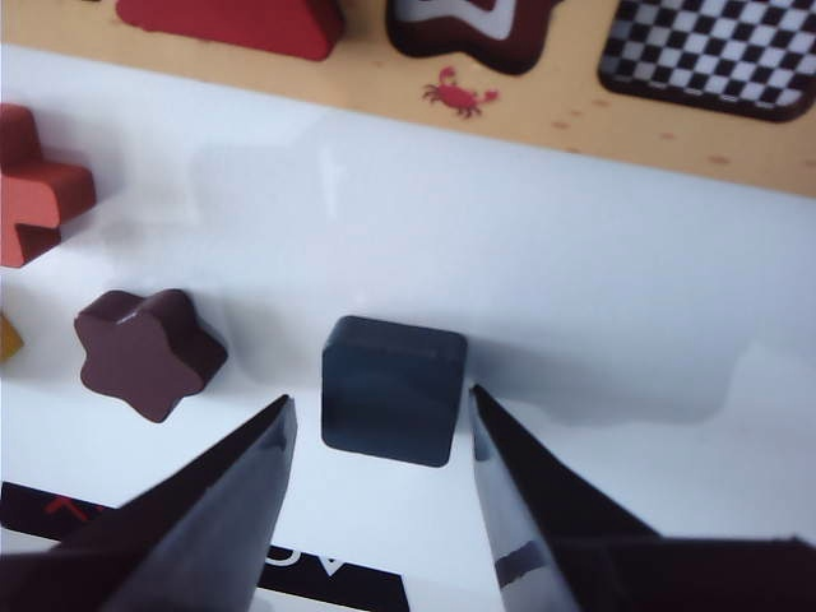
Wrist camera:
Query: Find the distance between the cube and the camera. I need it in cm.
Result: 13.3
Query: Find the true width of the cube. I need it in cm.
Result: 3.2
